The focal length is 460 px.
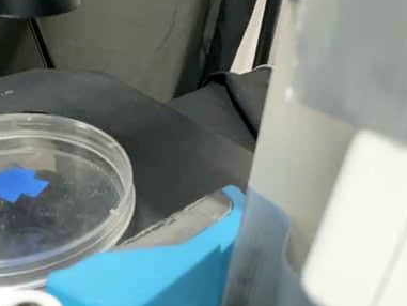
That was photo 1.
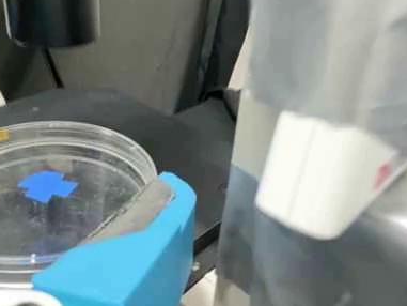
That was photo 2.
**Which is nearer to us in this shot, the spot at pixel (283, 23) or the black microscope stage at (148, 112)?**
spot at pixel (283, 23)

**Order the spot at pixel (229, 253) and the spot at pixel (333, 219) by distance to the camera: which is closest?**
spot at pixel (333, 219)

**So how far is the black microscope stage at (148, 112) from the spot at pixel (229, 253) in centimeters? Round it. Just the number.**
19

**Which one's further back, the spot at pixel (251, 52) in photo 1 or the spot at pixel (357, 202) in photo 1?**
spot at pixel (251, 52) in photo 1

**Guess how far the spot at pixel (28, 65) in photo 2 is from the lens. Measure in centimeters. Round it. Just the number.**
102

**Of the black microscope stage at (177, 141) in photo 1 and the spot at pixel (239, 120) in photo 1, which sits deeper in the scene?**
spot at pixel (239, 120) in photo 1

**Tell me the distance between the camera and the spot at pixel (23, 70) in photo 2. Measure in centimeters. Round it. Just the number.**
102

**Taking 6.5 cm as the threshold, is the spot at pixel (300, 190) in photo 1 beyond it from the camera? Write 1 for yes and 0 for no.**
1

